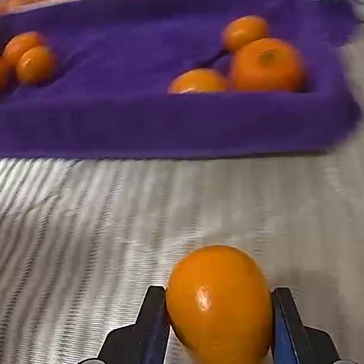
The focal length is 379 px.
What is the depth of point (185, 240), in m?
0.17
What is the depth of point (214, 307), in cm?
9.9
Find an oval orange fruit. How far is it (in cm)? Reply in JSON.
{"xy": [219, 312], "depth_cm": 9.8}
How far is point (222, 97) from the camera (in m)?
0.19
